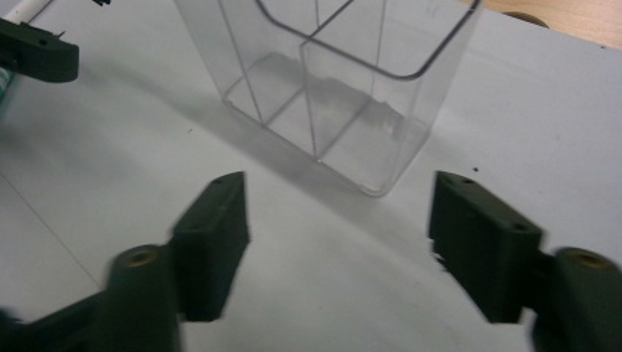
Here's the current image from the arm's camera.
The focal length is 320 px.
Between point (x=379, y=38) and the box at (x=330, y=81), the one that lies farther from the camera is point (x=379, y=38).
Between point (x=229, y=157) and point (x=317, y=49), the one that lies farther from the camera is point (x=229, y=157).
Between point (x=100, y=197) and point (x=153, y=101), the one that lies farther from the camera is point (x=153, y=101).
The vector from point (x=317, y=49) to point (x=153, y=101) has a length of 0.15 meters.
The estimated depth of point (x=377, y=181) from the camera is 0.17 meters.
A string stretched from the box at (x=330, y=81) to point (x=229, y=157) would measure 0.09 meters.
By my estimate, point (x=38, y=167) is 0.20 meters from the camera.
